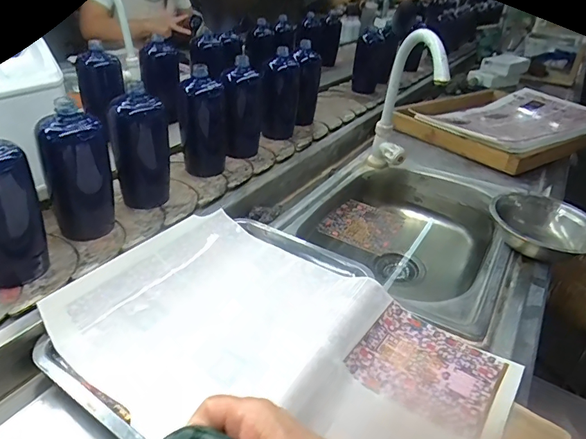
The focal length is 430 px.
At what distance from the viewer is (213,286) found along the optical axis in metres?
0.56

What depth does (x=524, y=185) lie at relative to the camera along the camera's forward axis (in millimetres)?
893

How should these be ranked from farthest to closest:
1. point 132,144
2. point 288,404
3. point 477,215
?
point 477,215 → point 132,144 → point 288,404

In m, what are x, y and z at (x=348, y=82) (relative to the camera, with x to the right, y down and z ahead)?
(0.194, -0.478, 1.501)

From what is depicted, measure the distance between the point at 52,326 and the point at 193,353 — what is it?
0.510 feet

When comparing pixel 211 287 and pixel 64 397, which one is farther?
pixel 211 287

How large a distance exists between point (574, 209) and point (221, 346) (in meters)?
0.61

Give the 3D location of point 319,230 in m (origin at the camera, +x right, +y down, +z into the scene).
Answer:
(0.049, 0.019, 0.787)

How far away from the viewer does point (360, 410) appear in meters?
0.42

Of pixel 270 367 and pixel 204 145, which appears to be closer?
pixel 270 367

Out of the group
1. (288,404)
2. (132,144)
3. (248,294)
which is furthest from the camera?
(132,144)

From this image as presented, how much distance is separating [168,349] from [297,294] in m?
0.17

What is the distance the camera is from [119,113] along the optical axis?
2.061 feet

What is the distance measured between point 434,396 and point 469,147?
2.359 feet

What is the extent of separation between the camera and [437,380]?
0.46 meters

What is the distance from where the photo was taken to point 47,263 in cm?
55.9

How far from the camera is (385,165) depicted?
3.103ft

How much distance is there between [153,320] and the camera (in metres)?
0.51

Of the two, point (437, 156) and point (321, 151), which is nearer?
point (321, 151)

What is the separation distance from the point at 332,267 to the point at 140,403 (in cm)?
29.3

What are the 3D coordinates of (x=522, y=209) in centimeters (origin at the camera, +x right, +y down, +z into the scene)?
(38.4, -1.7, 72.1)

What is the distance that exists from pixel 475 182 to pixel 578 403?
53.1 centimetres

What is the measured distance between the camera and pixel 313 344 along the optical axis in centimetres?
45.9
